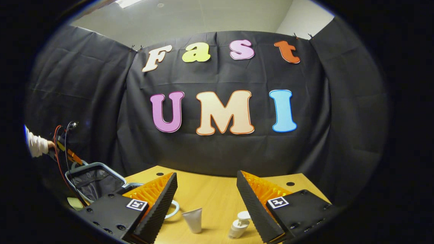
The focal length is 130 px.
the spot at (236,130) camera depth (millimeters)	735
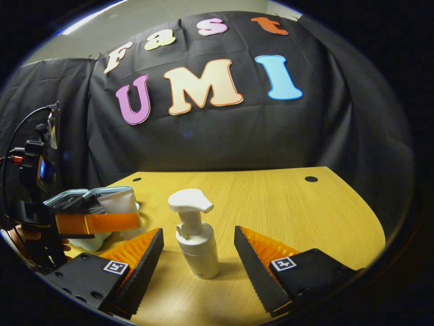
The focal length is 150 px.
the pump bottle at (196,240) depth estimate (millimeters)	136
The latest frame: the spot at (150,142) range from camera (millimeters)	744
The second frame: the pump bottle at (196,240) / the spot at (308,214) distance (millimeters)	320
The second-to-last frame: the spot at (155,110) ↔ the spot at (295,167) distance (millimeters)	1136
